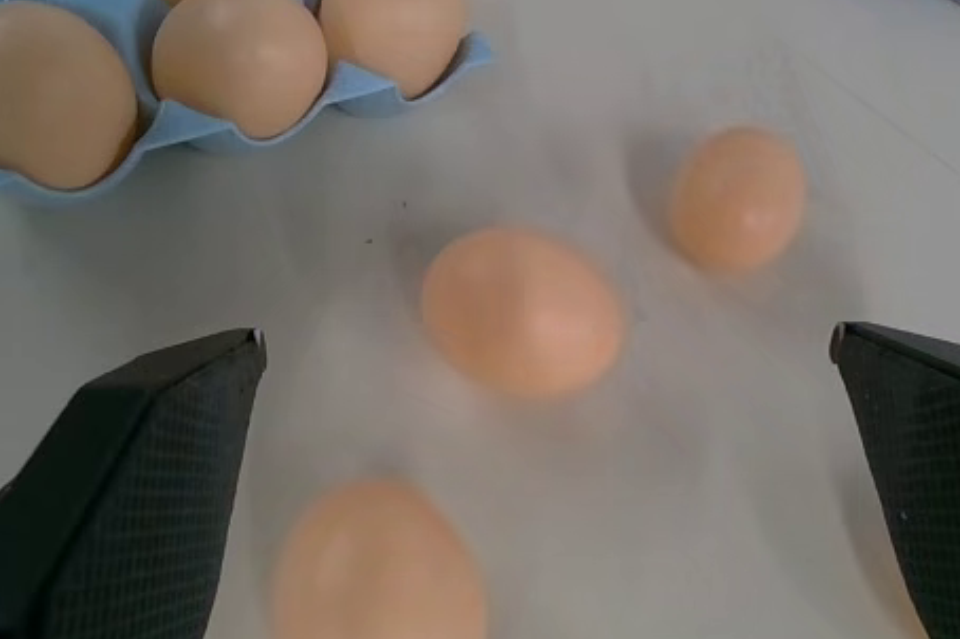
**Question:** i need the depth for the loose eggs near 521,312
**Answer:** 17.1cm

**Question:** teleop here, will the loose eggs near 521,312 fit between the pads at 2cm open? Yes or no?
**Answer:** No

